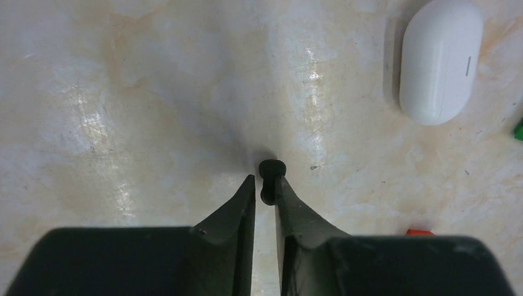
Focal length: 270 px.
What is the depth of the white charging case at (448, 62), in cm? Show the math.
Real size ≈ 3.8 cm
Edges: (401, 55), (476, 67)
Size in pixels = sqrt((476 - 401)^2 + (67 - 55)^2) = 76 px
Distance = focal length * real size / size in pixels = 270 * 3.8 / 76 = 13.5 cm
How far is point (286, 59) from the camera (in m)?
0.139
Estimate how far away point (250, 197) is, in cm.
11.4
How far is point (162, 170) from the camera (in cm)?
14.8
